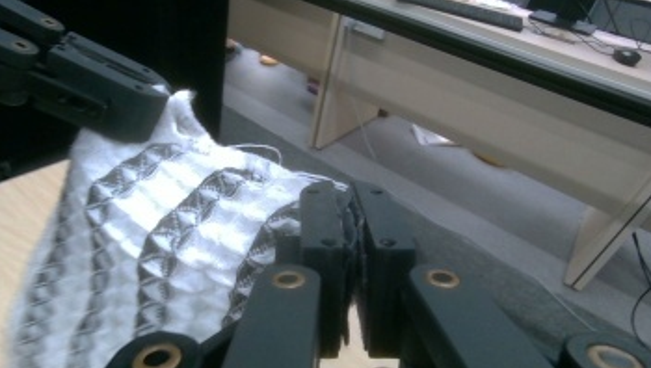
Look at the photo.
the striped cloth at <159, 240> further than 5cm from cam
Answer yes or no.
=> yes
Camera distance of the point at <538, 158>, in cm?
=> 143.3cm
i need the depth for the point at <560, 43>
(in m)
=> 1.370m
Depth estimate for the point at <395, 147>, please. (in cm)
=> 211.1cm
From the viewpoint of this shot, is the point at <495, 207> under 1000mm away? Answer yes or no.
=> no
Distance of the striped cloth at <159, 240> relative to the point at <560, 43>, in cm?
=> 157.9cm
